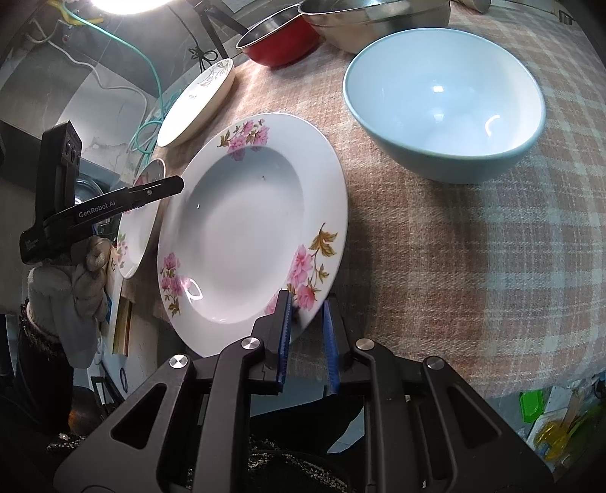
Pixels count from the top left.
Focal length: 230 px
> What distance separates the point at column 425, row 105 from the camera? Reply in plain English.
Close to 12.4 centimeters.
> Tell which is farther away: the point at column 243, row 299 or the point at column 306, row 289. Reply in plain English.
The point at column 243, row 299 lies farther out.
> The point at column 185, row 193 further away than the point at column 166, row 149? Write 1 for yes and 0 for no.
0
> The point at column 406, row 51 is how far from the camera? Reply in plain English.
Roughly 10.1 centimeters from the viewpoint.
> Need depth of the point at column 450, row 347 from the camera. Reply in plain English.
Maybe 10.2 centimeters.
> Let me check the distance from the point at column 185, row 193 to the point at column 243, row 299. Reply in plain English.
It's about 12.5 centimeters.
